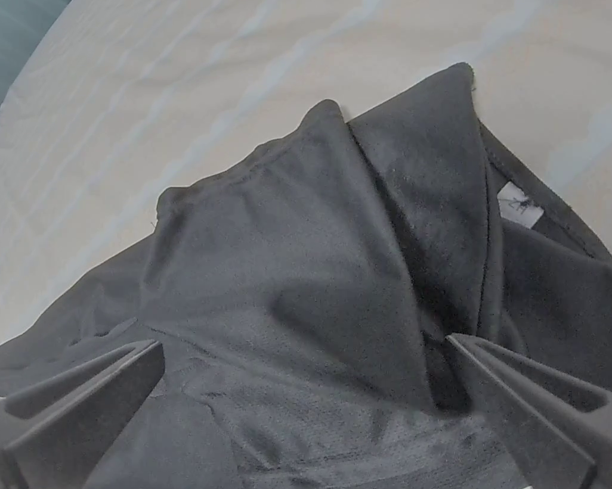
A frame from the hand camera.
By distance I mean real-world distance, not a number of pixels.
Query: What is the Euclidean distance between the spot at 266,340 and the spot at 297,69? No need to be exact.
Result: 6 inches
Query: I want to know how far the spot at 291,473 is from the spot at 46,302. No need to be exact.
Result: It comes to 13 inches.
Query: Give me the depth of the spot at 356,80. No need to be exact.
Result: It's about 6 inches away.
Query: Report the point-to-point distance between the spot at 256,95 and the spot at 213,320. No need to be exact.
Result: About 6 inches, straight-line.
